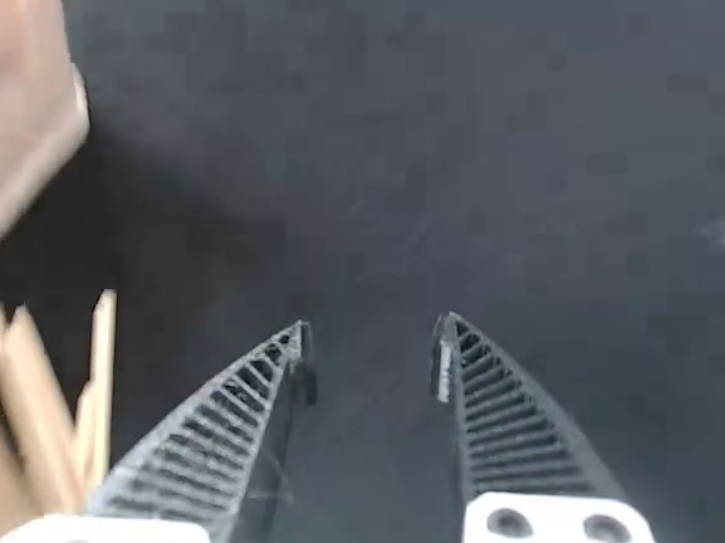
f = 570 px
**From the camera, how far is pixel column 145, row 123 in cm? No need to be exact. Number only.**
27

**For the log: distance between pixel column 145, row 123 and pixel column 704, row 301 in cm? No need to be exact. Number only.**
27

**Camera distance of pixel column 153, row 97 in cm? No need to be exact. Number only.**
27

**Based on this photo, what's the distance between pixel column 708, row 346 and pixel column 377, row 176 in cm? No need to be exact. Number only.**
16

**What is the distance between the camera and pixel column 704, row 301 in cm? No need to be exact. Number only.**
26

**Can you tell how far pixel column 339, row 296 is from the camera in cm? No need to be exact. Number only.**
25

